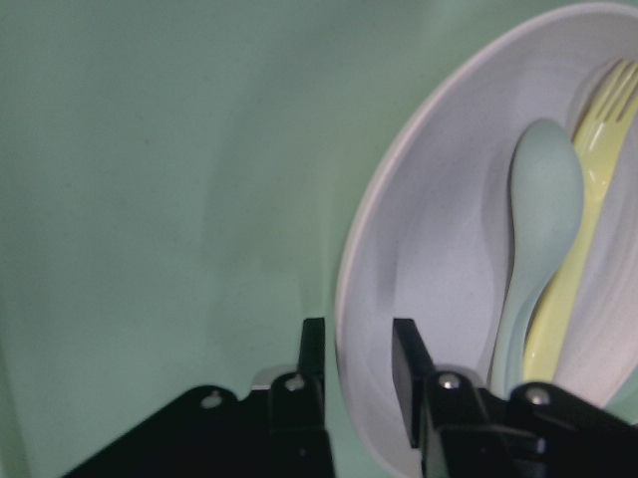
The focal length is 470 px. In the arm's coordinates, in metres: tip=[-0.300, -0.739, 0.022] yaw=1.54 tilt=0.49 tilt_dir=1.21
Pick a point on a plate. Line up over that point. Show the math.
Plate: at (426, 259)
Spot straight below the gripper: (348, 338)
Offset right in the image ≈ 0.037 m
Offset up in the image ≈ 0.020 m
Image right, in the arm's axes = (cos(yaw), sin(yaw)) = (cos(1.54), sin(1.54)) = (0.031, 1.000)
Image up, in the arm's axes = (-sin(yaw), cos(yaw)) = (-1.000, 0.031)
Move = offset right × image right + offset up × image up = 0.037 × (0.031, 1.000) + 0.020 × (-1.000, 0.031) = (-0.019, 0.038) m
New position = tip + move = (-0.300, -0.739) + (-0.019, 0.038) = (-0.319, -0.701) m
Distance to move = √((-0.019)² + 0.038²) = 0.042 m
Lined up already (within 0.02 m)? 0.042 ≥ 0.02, so no
